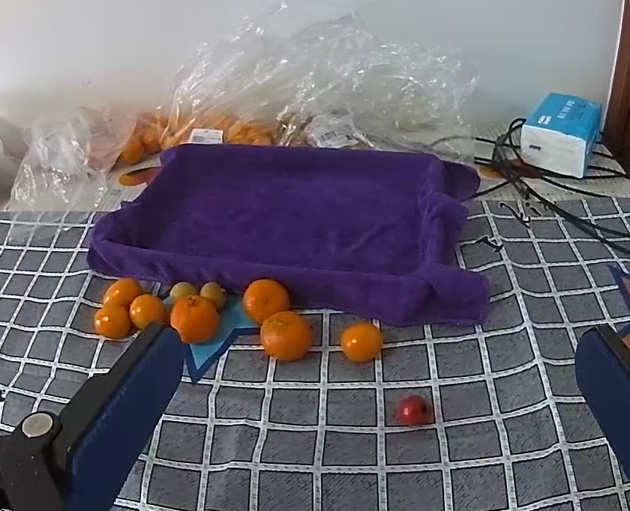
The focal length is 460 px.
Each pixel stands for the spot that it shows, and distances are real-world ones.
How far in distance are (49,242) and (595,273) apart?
612 millimetres

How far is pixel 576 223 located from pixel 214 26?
1.817ft

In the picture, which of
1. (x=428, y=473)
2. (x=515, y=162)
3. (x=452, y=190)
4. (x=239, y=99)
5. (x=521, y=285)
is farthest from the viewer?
(x=239, y=99)

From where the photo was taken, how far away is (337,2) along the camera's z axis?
1.867 ft

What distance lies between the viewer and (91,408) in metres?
0.082

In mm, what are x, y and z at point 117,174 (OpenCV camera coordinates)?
(-286, -107, 614)

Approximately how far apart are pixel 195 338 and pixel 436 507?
231 millimetres

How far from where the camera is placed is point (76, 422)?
7.8cm

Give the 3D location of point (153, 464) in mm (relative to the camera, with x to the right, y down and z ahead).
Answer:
(-123, 156, 304)

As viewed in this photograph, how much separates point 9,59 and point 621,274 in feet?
3.202

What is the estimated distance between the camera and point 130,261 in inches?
17.34

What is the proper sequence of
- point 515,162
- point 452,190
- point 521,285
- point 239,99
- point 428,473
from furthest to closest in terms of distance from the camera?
1. point 239,99
2. point 515,162
3. point 452,190
4. point 521,285
5. point 428,473

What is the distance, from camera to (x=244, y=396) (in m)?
0.344

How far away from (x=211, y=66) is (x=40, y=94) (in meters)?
0.367

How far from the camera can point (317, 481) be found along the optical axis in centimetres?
28.7

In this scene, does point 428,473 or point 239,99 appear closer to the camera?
point 428,473

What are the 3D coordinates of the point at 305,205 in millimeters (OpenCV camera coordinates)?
(-11, -55, 515)

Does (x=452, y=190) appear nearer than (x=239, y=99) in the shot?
Yes

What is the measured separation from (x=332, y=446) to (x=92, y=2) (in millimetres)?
693

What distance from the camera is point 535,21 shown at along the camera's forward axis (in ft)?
1.806

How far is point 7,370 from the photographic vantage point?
370 millimetres

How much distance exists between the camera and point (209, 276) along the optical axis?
1.382 ft

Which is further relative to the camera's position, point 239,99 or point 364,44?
point 239,99
